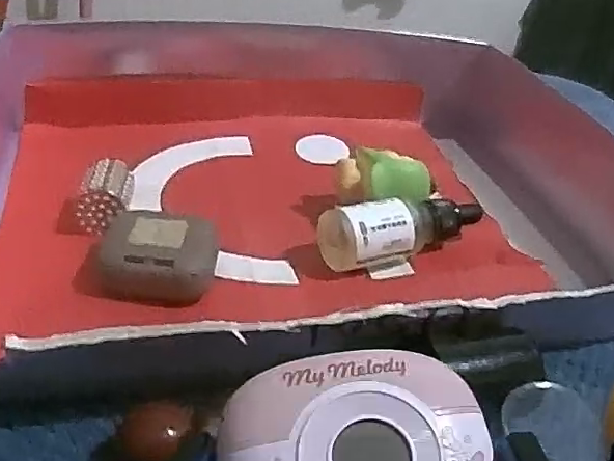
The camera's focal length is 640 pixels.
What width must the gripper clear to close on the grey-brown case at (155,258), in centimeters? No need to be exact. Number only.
5
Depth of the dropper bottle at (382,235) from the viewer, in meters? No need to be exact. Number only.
0.28
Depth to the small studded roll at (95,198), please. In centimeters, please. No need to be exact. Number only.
27
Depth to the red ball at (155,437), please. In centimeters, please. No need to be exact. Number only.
18
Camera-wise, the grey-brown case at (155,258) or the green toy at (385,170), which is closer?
grey-brown case
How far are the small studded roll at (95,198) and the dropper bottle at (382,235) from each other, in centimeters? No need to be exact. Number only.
13
